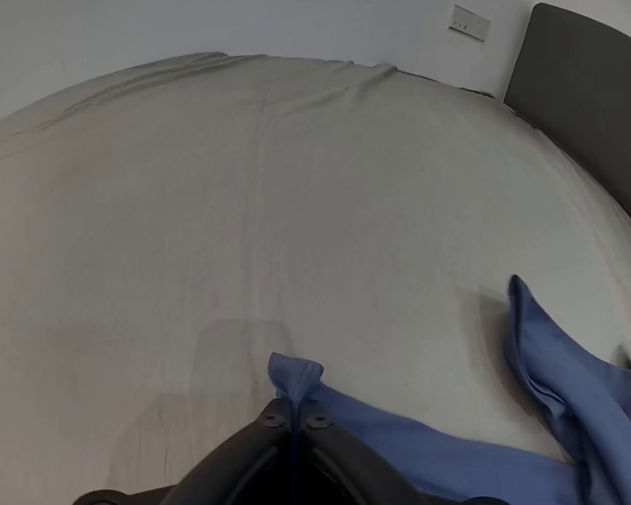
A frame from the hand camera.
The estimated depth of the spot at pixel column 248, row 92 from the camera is 395 millimetres.
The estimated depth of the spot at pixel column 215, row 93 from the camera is 387 millimetres.
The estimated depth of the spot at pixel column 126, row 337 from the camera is 120 millimetres.
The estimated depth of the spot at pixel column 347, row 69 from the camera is 614 millimetres.
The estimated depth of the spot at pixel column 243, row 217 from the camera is 190 millimetres.
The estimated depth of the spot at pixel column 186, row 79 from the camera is 457 millimetres.
